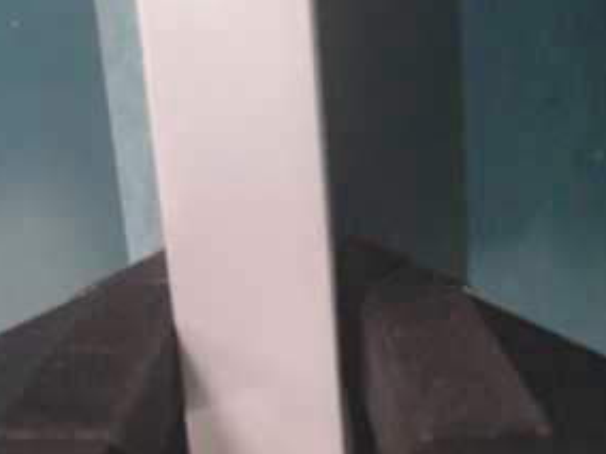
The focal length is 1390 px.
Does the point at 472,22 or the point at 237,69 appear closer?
the point at 237,69

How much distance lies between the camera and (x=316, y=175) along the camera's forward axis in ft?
0.388

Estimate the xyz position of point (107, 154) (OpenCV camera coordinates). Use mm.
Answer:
(-24, -9, 169)

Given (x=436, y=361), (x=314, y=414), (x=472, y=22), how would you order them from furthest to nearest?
(x=472, y=22), (x=314, y=414), (x=436, y=361)

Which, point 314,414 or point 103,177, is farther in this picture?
point 103,177

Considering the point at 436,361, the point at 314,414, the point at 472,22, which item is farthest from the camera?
the point at 472,22

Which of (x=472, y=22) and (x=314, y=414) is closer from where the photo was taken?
(x=314, y=414)

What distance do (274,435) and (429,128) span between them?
0.171 ft

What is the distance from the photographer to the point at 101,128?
168 millimetres

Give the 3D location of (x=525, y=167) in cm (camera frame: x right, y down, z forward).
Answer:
(2.7, -0.7, 16.8)

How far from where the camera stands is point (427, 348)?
11.1 centimetres

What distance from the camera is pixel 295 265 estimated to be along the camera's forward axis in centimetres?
12.2

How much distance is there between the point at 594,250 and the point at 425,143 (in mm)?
25

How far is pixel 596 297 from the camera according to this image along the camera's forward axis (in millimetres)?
174

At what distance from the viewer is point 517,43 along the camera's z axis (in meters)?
0.162

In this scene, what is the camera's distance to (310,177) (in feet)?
0.388

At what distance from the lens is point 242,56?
11.5cm

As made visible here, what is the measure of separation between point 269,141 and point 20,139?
6.0 centimetres

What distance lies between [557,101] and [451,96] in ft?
0.042

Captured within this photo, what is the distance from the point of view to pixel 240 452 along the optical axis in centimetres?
12.9

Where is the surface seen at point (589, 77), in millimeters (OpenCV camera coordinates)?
(34, -18, 164)

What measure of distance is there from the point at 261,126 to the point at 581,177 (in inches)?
2.51

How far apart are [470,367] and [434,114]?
65 millimetres
